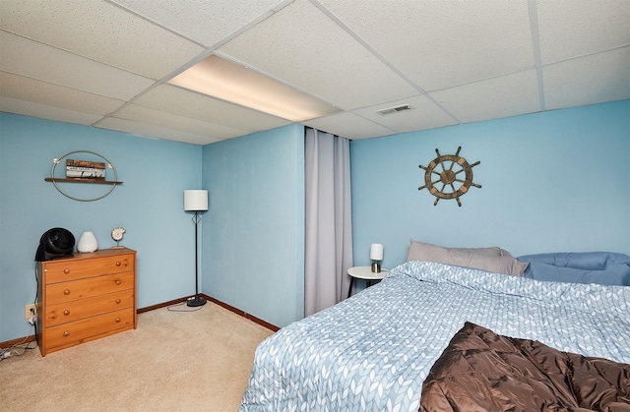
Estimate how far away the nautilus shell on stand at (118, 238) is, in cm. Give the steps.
Edges: (118, 227), (118, 248)
Physical span: about 24.7 cm
Span in the image = 248 - 227 = 21 px
Focal length: about 290 px
Depth = focal length * physical span / span in the image = 290 * 24.7 / 21 = 341.1 cm
